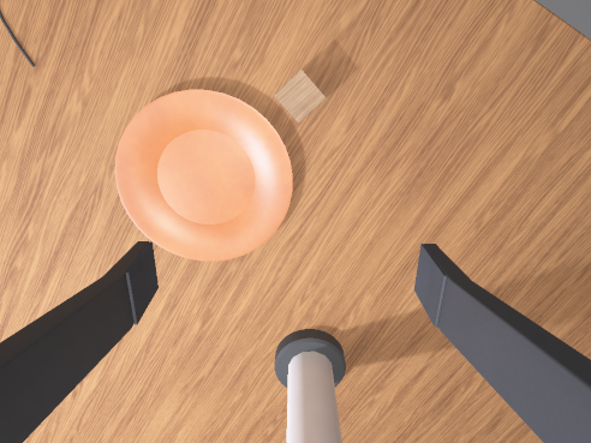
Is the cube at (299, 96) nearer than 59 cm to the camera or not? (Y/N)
Y.
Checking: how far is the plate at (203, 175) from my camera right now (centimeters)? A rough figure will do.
Approximately 39 cm.
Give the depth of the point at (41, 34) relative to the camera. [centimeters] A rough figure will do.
Approximately 34 cm.
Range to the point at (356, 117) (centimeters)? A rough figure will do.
Approximately 37 cm.
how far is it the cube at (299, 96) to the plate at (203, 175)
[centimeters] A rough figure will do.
Approximately 14 cm.
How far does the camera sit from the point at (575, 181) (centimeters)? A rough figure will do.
Approximately 40 cm.
